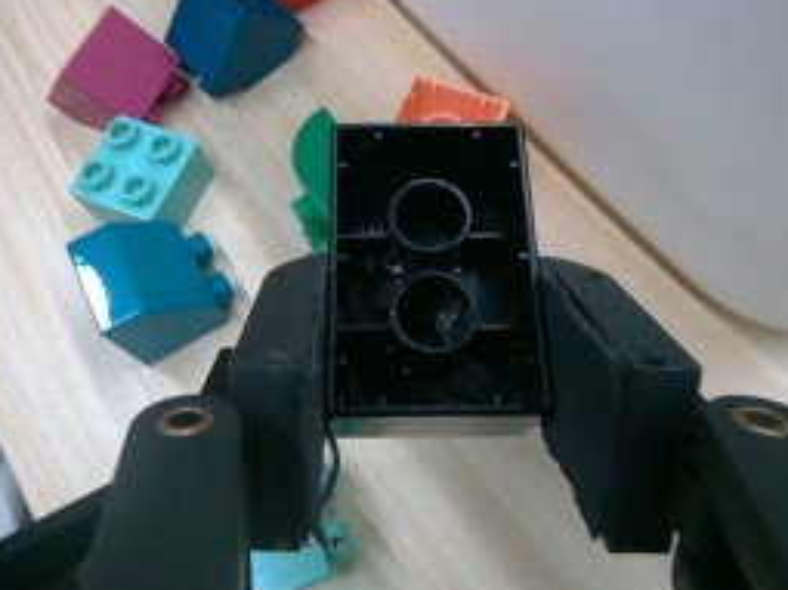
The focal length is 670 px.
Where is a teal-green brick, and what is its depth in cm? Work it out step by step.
Location: (143, 177)
Endpoints: (96, 149), (192, 206)
Apparent size = √((192 - 96)² + (206 - 149)²) = 112 px
Real size ≈ 3.5 cm
Distance from the camera = focal length · real size / apparent size = 670 · 3.5 / 112 = 20.9 cm
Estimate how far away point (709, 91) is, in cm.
13.6
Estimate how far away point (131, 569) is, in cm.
5.0
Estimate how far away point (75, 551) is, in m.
0.07
